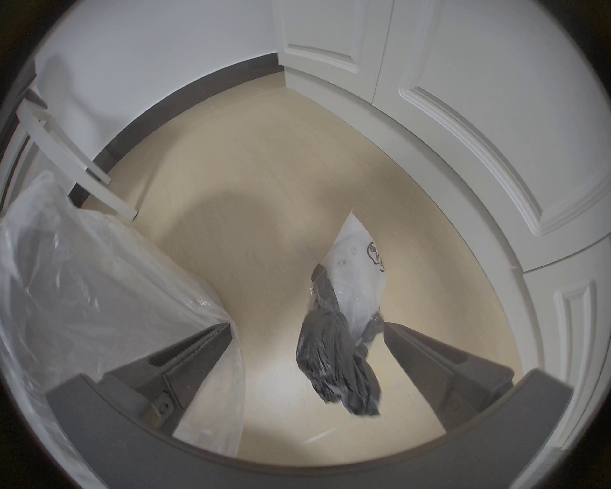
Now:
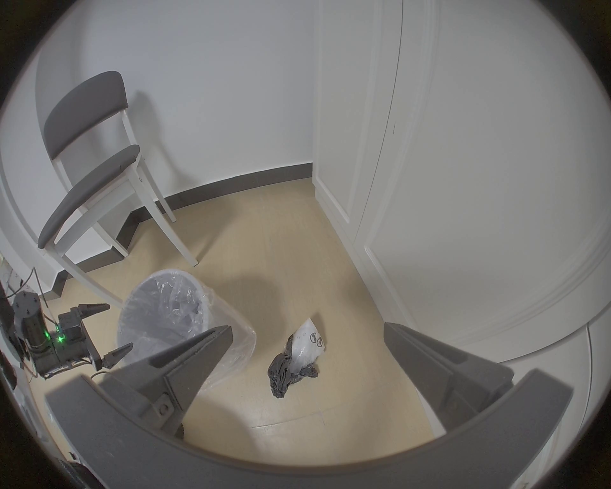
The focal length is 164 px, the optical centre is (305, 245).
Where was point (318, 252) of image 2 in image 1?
[314, 136]
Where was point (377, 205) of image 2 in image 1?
[413, 15]
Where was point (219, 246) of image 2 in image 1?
[162, 177]
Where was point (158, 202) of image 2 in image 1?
[88, 170]
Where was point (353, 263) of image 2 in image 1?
[371, 142]
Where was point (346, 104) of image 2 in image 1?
out of view
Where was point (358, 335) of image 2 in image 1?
[421, 240]
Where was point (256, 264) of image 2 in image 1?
[220, 175]
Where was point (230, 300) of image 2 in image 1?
[189, 244]
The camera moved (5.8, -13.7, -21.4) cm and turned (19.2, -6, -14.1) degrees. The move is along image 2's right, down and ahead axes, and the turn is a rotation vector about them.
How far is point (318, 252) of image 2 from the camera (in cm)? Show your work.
Match in image 1: (314, 136)
Lens distortion: too large to triangulate
Depth by eye ≈ 60.4 cm
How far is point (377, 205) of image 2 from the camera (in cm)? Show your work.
Match in image 1: (413, 15)
Lens distortion: too large to triangulate
Depth by eye ≈ 34.4 cm
